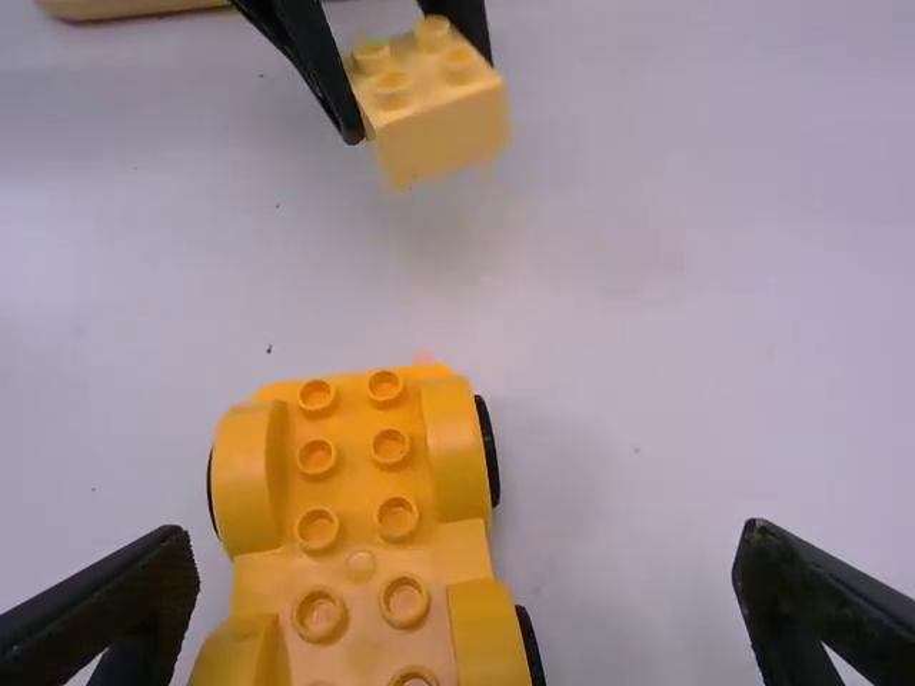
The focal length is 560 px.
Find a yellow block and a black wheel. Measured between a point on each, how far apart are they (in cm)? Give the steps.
Yellow block: pixel (433, 103), depth ≈ 13.0 cm
Black wheel: pixel (478, 399), depth ≈ 12.9 cm
Difference across the image ≈ 6.9 cm
Depth difference = 13.0 - 12.9 = 0.1 cm
Distance = sqrt(difference across the image^2 + depth difference^2) = sqrt(6.9^2 + 0.1^2) = 6.9 cm
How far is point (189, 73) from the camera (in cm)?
27.5
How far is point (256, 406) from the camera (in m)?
0.124
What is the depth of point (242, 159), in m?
0.230
